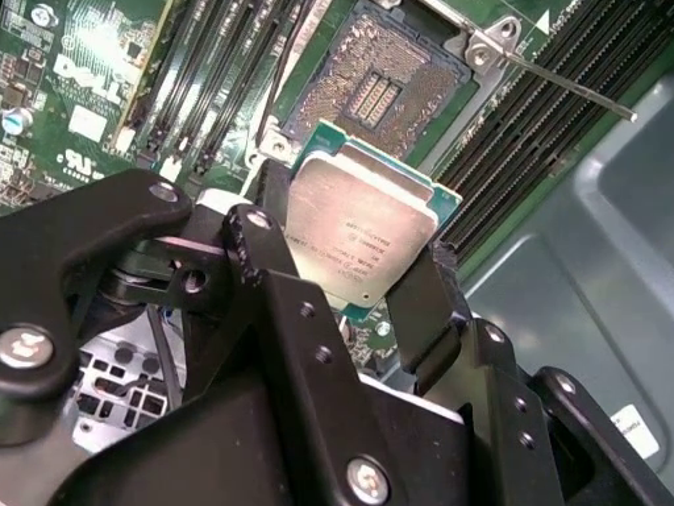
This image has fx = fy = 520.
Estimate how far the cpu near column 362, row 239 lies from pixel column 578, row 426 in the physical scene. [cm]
~7.1 cm

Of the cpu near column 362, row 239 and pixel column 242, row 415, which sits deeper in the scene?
The cpu near column 362, row 239 is deeper.

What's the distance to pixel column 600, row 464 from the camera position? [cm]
Around 9.9 cm.

